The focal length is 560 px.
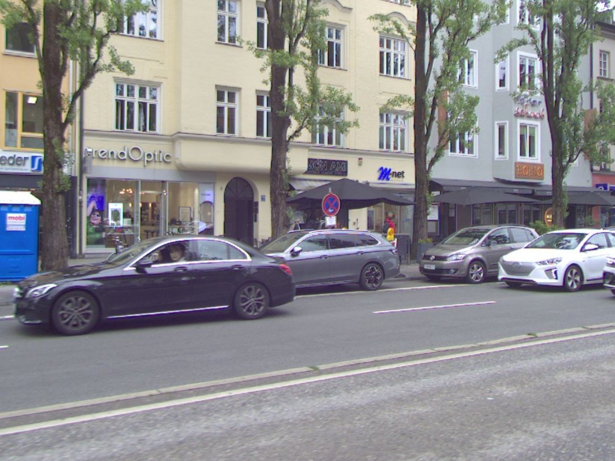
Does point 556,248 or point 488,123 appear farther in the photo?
point 488,123

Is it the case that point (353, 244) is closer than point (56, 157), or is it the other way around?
point (353, 244)

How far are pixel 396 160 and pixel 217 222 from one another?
33.9ft

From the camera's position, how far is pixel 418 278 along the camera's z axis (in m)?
15.6

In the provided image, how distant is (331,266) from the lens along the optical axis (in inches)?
521

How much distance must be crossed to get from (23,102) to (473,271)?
19.1 m

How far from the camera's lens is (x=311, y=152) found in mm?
26381

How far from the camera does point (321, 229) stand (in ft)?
51.1

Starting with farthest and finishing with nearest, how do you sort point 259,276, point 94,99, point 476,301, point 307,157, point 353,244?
point 307,157
point 94,99
point 353,244
point 476,301
point 259,276

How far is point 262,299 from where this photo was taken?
9.50m

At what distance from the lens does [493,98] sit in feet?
107

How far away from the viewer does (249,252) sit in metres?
9.91

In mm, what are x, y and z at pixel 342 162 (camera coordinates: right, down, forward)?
(1620, -3165, 27024)

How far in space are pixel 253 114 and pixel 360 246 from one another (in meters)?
12.0

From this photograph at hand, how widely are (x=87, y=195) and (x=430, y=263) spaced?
43.6 ft

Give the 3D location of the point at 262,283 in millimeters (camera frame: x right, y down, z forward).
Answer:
(-783, 875, 9594)

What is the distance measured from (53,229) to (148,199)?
549 inches

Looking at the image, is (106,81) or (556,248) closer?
(556,248)

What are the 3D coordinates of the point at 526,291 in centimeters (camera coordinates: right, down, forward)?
(474, 126, 1261)

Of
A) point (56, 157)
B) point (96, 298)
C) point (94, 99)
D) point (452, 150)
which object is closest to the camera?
point (96, 298)

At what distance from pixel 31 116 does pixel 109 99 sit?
4.17 meters

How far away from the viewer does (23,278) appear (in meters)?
13.6

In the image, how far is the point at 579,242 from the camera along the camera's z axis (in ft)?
46.5
